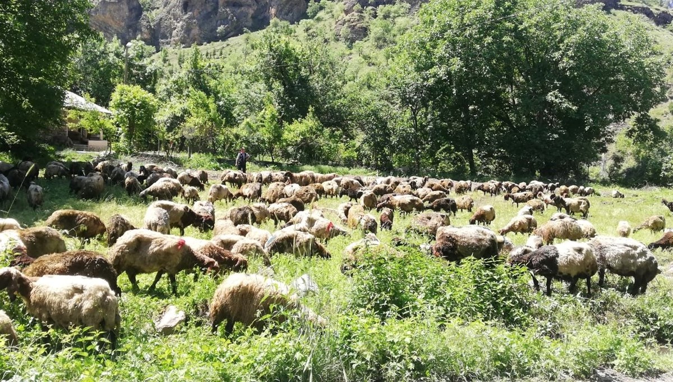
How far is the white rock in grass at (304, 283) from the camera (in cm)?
535.7
